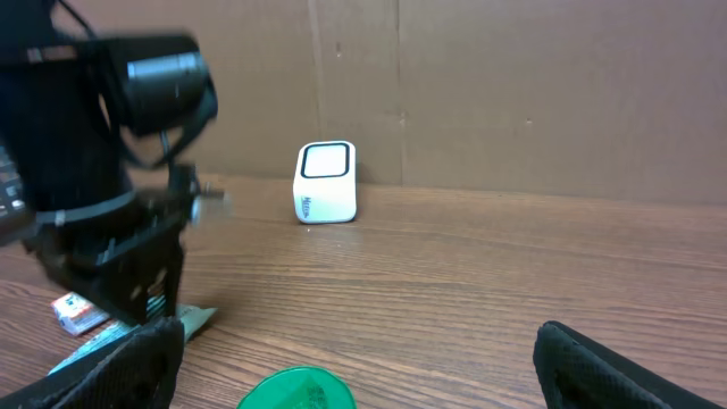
What lateral offset do the fingertips have to make up to be aligned with the small red-and-white box at pixel (80, 314)? Measure in millimetres.
Answer:
left: 276 millimetres
How far in front of the tool tip does the small red-and-white box at pixel (80, 314) sit along the gripper's pointing direction, ignoring sideways offset? Measure in millimetres.
Answer:
about 207 millimetres
